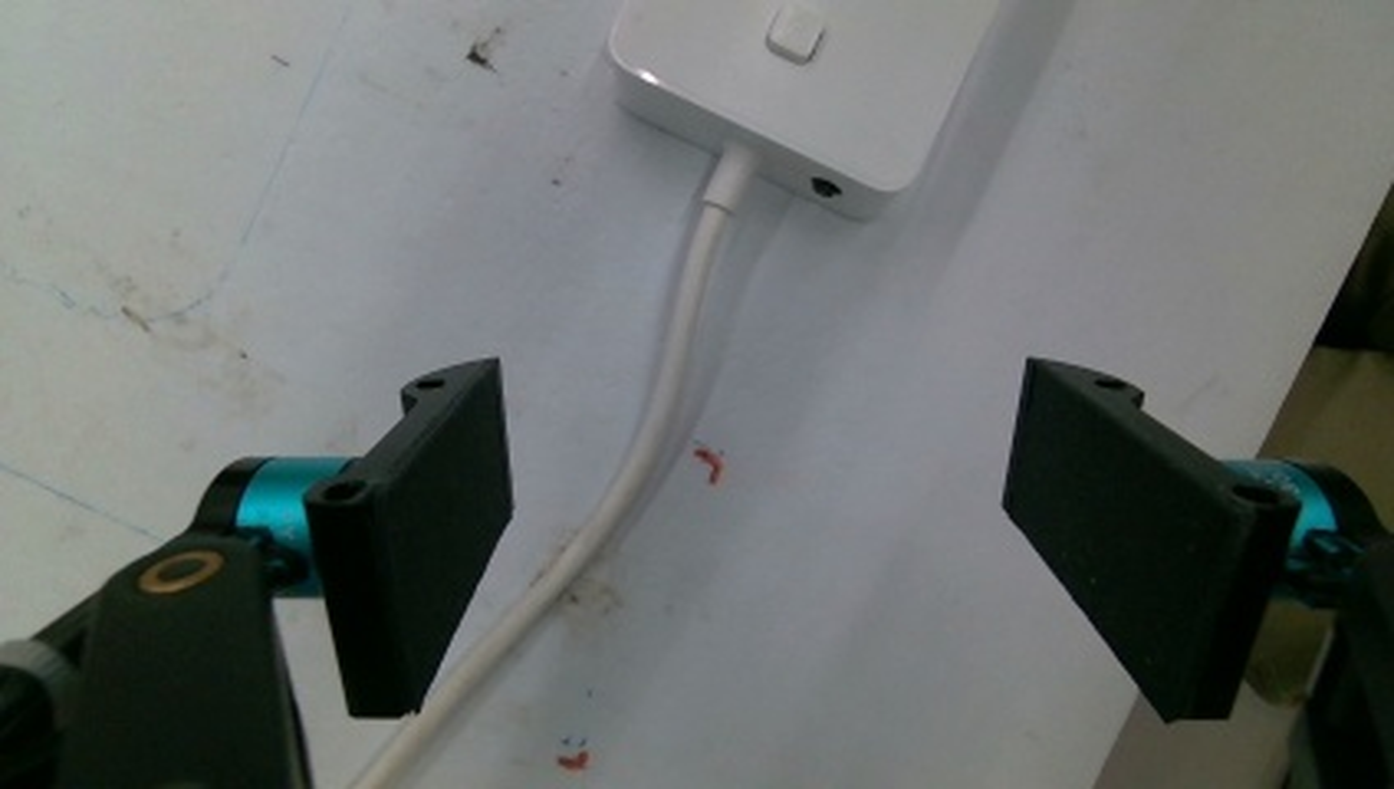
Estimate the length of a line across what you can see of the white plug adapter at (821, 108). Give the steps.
True size ≈ 8.6 cm
Edge pixels: (626, 108), (948, 108)
Size in pixels = 948 - 626 = 322 px
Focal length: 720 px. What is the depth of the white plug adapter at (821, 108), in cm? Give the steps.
Depth = focal length · true size / size in pixels = 720 · 8.6 / 322 = 19.2 cm
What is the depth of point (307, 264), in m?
0.21
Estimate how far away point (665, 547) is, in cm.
20.9
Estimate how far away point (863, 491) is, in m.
0.21
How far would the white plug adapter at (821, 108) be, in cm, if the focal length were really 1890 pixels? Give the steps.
Depth = focal length · true size / size in pixels = 1890 · 8.6 / 322 = 50.5 cm
